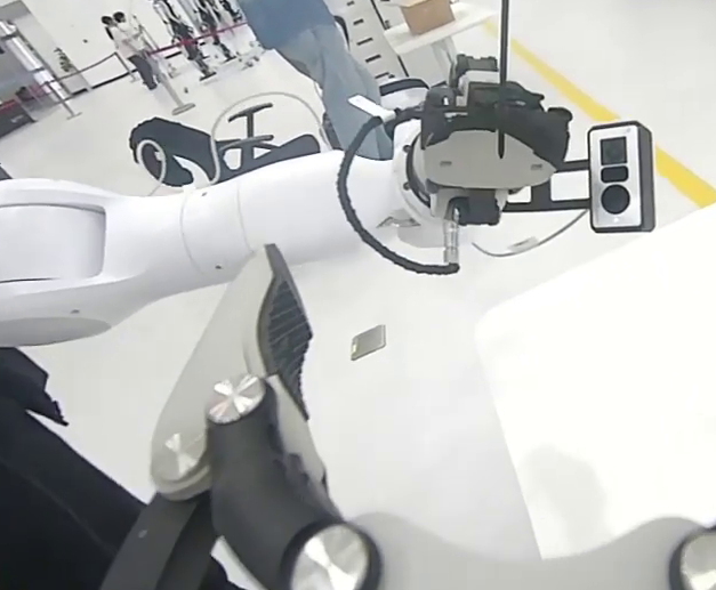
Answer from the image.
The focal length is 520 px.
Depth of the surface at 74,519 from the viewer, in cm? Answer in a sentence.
The surface at 74,519 appears at a camera distance of 81.1 centimeters.
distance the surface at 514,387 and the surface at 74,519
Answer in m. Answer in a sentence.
The surface at 514,387 and the surface at 74,519 sit about 0.562 meters from each other.
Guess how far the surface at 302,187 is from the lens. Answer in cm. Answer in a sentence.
The surface at 302,187 has a depth from the camera of 42.8 centimeters.
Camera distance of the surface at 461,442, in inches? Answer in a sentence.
In this image, the depth of the surface at 461,442 is roughly 57.4 inches.
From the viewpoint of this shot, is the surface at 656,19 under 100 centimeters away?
No
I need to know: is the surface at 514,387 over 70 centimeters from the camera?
No
